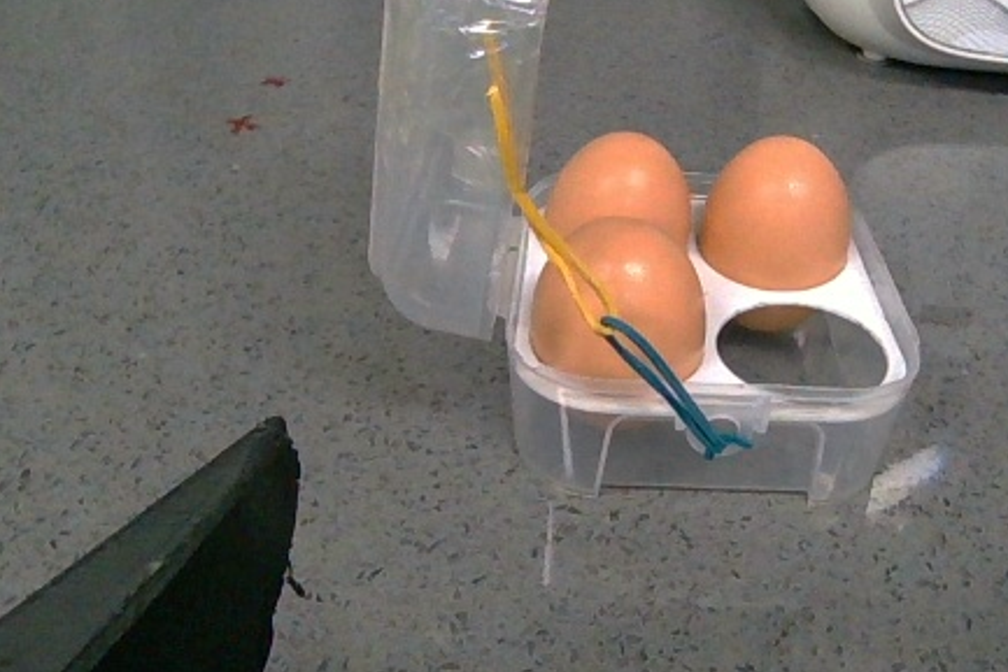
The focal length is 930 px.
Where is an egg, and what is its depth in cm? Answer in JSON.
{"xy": [776, 219], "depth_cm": 24.7}
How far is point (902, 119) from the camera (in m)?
0.438
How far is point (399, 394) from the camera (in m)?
0.258
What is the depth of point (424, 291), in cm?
20.2
